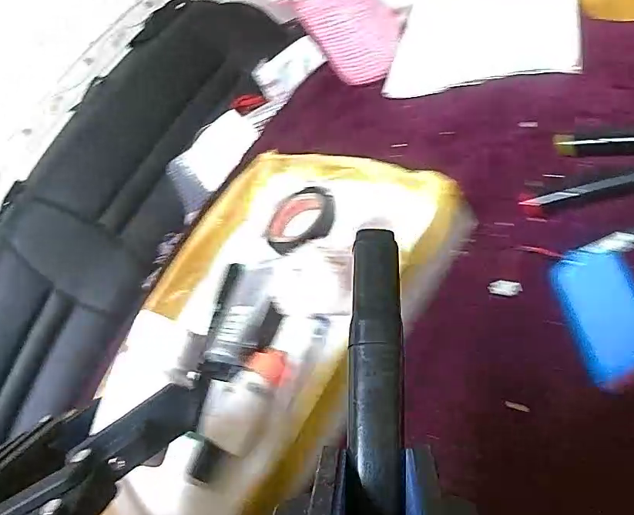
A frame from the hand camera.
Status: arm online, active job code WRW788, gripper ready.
Give the depth of the point at 611,322 relative to the camera. A rough figure will do.
Answer: ~18 cm
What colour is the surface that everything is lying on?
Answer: Dark maroon
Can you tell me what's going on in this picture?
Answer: A robot gripper is held over a dark maroon surface with a yellow-edged white container of odds and ends, some markers and other small items, beside a black padded seat.
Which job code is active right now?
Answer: The active job code is WRW788.
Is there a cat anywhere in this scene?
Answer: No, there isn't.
Please tell me the depth of the point at 345,13 as seen from the camera. A rough figure will do.
Answer: ~41 cm
